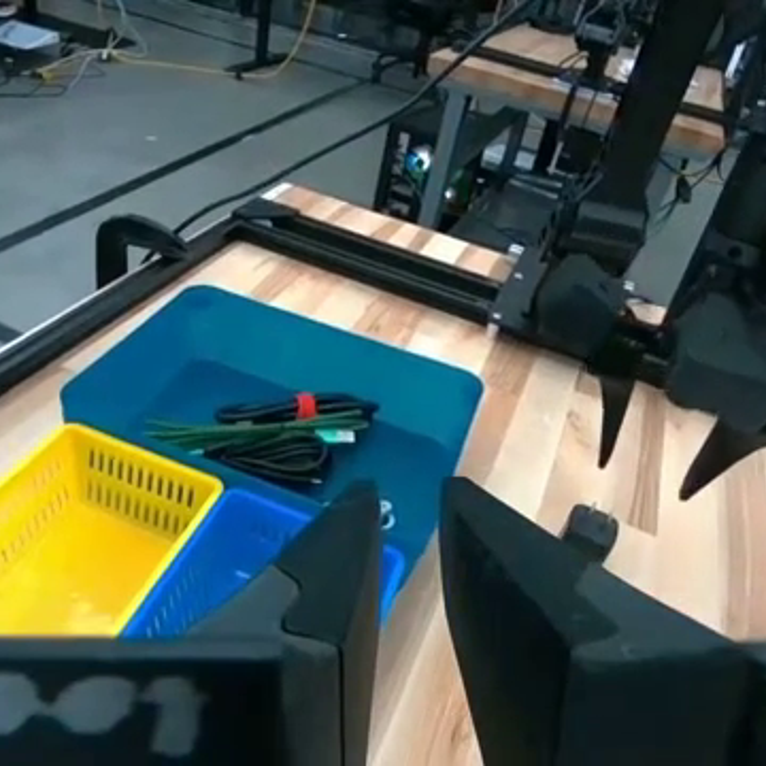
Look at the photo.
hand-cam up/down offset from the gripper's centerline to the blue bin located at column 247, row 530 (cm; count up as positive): -16.4
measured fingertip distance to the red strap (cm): 42.6
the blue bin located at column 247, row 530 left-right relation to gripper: left
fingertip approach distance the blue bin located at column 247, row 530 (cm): 26.3
